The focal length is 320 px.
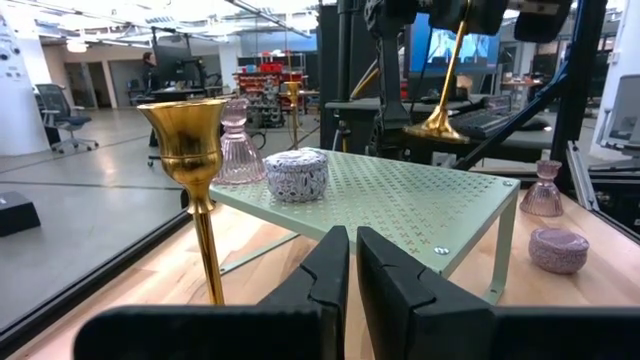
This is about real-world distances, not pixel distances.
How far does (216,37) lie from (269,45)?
2.291 feet

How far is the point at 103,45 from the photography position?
4421 millimetres

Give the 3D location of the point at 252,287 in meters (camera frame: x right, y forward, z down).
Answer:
(-0.090, 0.415, 0.134)

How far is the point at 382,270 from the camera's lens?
7.6 centimetres

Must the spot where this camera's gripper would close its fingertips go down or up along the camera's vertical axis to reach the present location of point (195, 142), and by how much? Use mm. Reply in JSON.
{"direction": "up", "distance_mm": 35}

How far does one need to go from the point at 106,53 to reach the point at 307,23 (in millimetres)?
2815

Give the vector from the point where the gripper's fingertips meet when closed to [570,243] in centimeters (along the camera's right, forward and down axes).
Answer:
(29.9, 29.0, 5.6)

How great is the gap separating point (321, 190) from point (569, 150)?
614 millimetres

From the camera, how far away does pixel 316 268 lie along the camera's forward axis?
7.5 cm

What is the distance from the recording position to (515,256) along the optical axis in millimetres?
455

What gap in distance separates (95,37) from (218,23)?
1710 millimetres

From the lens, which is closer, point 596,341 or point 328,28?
point 596,341

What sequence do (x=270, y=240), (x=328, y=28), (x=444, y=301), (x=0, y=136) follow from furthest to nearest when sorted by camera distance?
1. (x=0, y=136)
2. (x=328, y=28)
3. (x=270, y=240)
4. (x=444, y=301)

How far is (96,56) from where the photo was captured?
443.9 cm

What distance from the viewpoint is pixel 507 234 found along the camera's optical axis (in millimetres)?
348

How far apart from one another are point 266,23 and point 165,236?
171.80 inches

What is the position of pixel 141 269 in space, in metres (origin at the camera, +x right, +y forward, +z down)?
(-0.263, 0.466, 0.125)

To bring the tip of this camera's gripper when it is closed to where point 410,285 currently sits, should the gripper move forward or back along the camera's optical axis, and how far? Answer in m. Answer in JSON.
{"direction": "back", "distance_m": 0.042}

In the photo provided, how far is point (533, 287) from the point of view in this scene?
1.287 feet

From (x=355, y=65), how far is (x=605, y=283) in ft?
3.10

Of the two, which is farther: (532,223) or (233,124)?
(532,223)

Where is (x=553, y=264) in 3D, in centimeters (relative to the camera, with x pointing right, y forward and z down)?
(29.5, 41.0, 10.4)

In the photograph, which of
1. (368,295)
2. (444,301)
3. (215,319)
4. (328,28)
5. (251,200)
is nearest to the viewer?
(215,319)

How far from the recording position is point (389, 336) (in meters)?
0.07

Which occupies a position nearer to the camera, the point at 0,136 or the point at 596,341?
the point at 596,341

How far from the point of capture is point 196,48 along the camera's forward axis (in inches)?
168.86

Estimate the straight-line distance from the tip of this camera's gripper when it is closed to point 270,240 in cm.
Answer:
43.1
